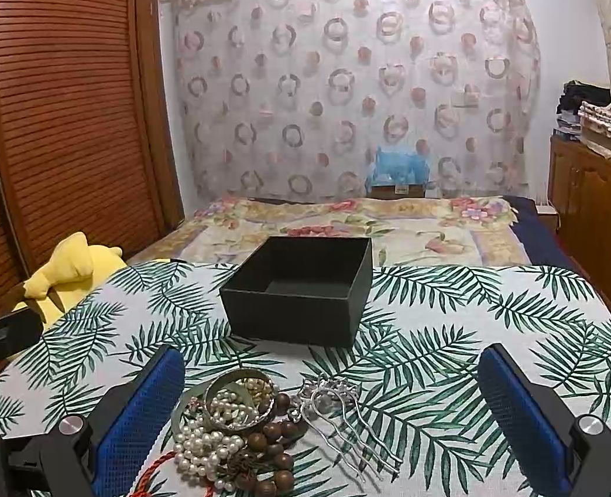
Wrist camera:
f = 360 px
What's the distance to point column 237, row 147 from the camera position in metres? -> 2.31 m
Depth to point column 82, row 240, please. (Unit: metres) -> 0.75 m
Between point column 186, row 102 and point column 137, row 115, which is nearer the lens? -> point column 137, row 115
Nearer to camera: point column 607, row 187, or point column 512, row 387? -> point column 512, row 387
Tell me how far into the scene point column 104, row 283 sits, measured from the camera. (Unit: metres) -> 0.50 m
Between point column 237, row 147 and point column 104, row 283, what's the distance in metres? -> 1.95 m
